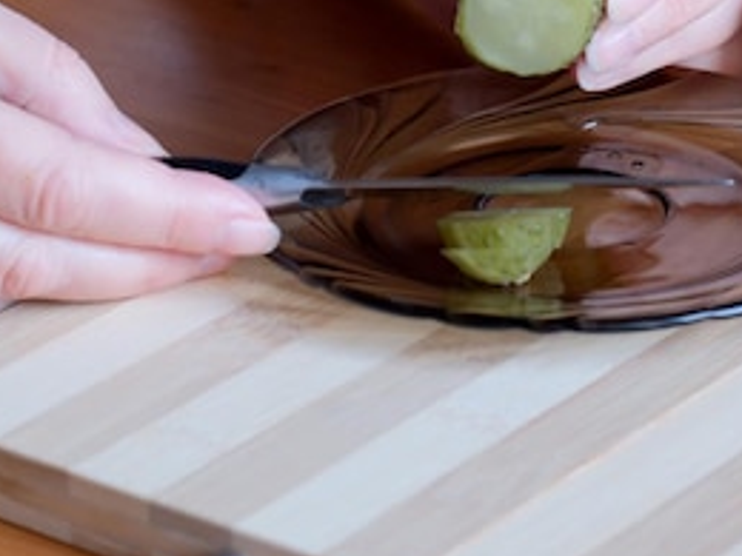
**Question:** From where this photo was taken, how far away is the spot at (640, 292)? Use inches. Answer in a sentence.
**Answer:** It's about 37.0 inches away.

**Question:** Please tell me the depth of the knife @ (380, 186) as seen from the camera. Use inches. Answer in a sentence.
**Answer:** The knife @ (380, 186) sits about 38.6 inches away.

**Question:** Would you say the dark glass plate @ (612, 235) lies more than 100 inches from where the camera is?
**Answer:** No

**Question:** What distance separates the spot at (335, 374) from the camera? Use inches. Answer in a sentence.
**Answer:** It's roughly 36.3 inches from the lens.

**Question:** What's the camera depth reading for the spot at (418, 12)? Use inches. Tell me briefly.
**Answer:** Roughly 45.5 inches.

